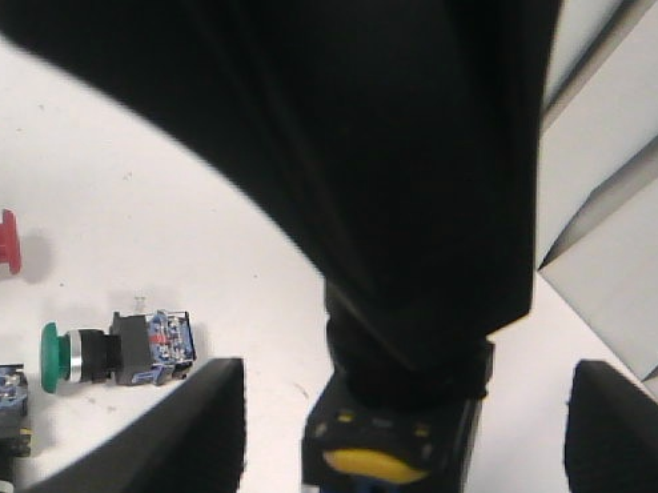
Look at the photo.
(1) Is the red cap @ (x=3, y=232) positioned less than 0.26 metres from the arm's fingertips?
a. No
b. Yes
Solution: a
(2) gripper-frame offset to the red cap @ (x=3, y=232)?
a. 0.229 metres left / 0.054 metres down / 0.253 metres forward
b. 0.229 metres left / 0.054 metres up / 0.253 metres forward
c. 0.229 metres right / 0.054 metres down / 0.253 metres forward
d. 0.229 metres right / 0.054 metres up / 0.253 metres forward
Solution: a
